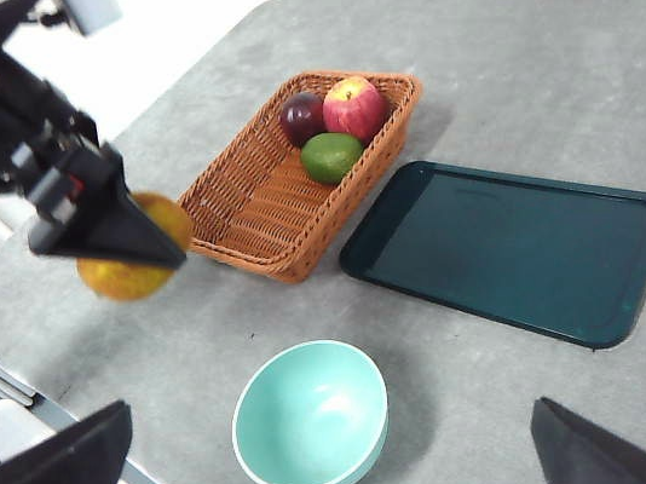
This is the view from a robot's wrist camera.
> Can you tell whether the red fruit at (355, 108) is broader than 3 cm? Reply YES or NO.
YES.
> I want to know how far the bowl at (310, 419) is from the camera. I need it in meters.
0.449 m.
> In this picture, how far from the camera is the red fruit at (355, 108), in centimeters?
58.5 cm.
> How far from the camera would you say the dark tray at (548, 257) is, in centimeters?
47.5 cm.
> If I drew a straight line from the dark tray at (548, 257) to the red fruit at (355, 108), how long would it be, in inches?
10.1 in.
